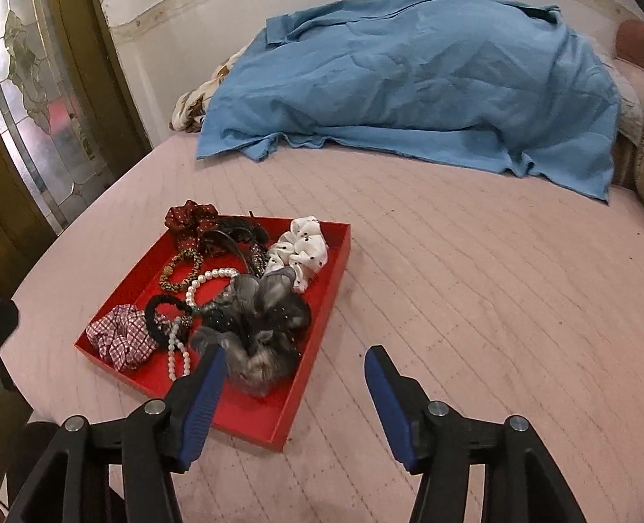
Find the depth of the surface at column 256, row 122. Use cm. 58.8
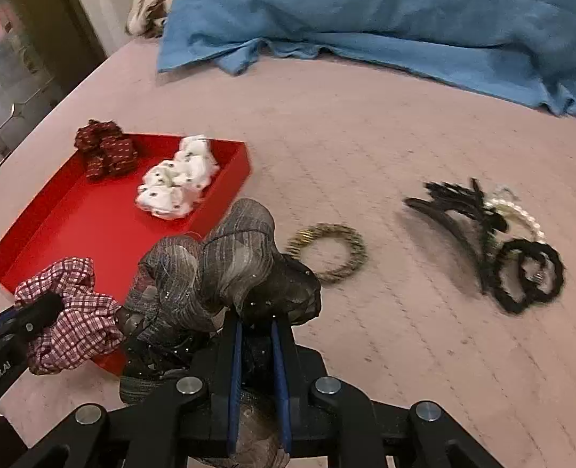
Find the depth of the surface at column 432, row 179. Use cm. 29.6
